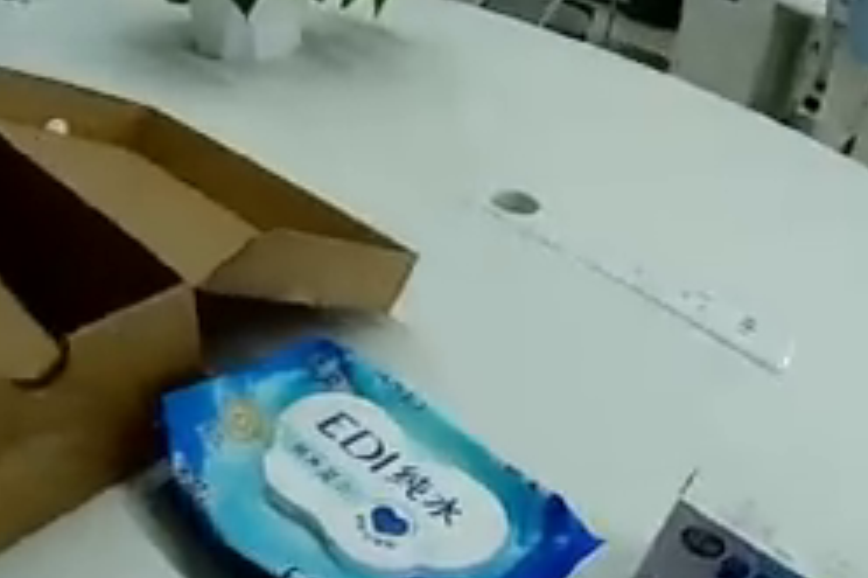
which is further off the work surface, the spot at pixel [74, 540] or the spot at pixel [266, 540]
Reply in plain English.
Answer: The one that's higher is the spot at pixel [266, 540].
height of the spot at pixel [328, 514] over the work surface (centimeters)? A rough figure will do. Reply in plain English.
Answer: Relative to the work surface, the height of the spot at pixel [328, 514] is 4 cm.
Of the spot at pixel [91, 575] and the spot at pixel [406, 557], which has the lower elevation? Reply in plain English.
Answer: The one that's lower is the spot at pixel [91, 575].
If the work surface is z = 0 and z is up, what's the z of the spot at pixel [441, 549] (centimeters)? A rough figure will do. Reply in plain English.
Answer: The spot at pixel [441, 549] is 4 cm above the work surface.
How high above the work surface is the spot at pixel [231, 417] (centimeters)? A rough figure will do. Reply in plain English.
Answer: Relative to the work surface, the height of the spot at pixel [231, 417] is 4 cm.
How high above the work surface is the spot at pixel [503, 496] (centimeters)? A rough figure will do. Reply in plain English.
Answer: Measured up from the work surface, the spot at pixel [503, 496] is at 4 cm.
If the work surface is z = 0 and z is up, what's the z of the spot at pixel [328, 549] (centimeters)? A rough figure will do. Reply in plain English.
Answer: Relative to the work surface, the height of the spot at pixel [328, 549] is 4 cm.
